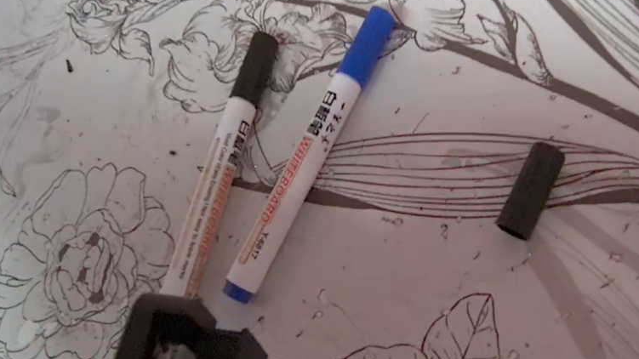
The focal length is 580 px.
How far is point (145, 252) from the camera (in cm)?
27.7
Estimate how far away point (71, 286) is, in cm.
28.6
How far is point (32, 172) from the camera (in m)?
0.319
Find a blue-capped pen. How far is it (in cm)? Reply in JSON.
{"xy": [299, 170], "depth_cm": 24.7}
